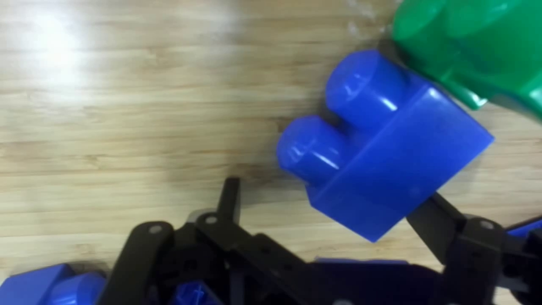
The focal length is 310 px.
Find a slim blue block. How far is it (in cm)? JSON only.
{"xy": [375, 163], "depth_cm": 11.5}
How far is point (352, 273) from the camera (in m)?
0.091
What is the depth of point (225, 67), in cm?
13.0
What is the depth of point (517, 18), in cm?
7.4
